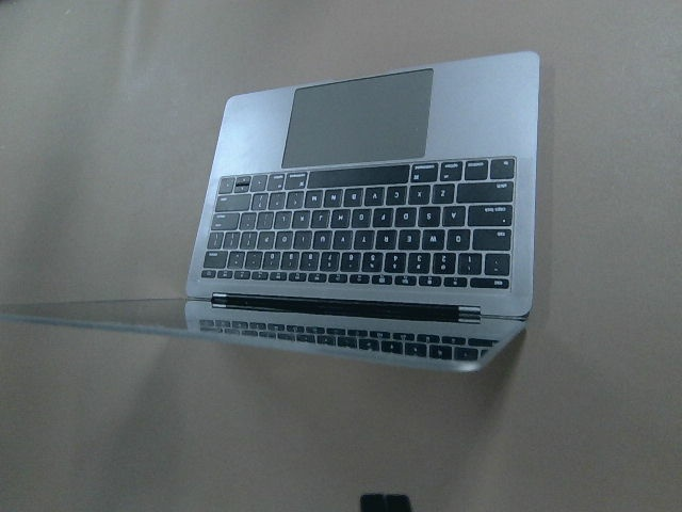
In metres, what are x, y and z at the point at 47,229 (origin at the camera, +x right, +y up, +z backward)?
(-0.355, 0.030, -0.592)

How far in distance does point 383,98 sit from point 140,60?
0.355m

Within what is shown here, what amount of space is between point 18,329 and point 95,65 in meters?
0.350

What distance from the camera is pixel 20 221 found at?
0.619 meters

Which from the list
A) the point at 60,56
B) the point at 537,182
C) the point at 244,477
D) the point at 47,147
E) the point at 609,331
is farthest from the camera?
the point at 60,56

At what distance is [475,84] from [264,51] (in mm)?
241

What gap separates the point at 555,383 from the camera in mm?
322

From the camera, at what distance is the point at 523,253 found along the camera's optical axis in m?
0.346

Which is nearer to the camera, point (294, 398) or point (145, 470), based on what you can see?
point (294, 398)

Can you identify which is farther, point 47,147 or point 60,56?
point 60,56

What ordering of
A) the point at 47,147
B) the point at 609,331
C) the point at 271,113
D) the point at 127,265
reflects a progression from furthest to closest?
the point at 47,147
the point at 127,265
the point at 271,113
the point at 609,331

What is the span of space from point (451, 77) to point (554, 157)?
11.1 cm

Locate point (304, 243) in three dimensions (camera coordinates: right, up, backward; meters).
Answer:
(-0.033, 0.009, -0.423)

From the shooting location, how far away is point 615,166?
0.346 metres

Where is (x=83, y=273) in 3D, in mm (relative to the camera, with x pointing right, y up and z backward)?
(-285, -21, -542)

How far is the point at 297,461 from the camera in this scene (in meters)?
0.379

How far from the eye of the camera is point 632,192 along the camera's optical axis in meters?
0.336

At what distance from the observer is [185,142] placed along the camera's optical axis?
53.5 centimetres

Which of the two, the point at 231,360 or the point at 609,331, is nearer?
the point at 609,331

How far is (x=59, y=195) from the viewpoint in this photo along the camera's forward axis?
0.601m

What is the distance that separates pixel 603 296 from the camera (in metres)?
0.325

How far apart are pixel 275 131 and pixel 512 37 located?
0.736 feet

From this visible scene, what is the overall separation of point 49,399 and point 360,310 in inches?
14.00
